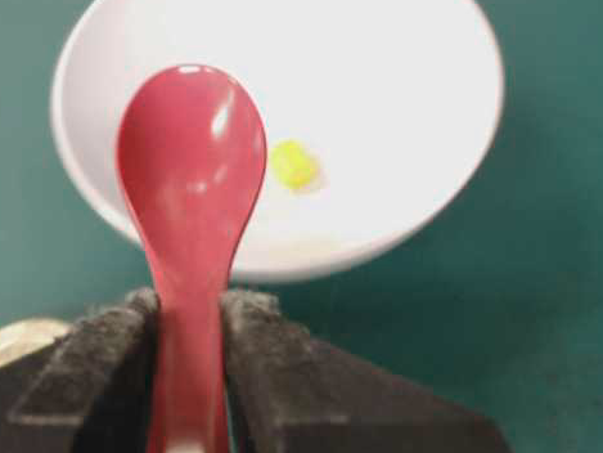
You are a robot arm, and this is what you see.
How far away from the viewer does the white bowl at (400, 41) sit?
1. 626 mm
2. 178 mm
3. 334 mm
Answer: 3. 334 mm
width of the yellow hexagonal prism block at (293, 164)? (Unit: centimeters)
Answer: 2.0 cm
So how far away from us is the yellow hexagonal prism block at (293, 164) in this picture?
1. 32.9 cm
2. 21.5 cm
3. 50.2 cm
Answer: 1. 32.9 cm
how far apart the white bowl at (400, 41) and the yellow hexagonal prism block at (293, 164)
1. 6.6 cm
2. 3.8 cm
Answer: 1. 6.6 cm
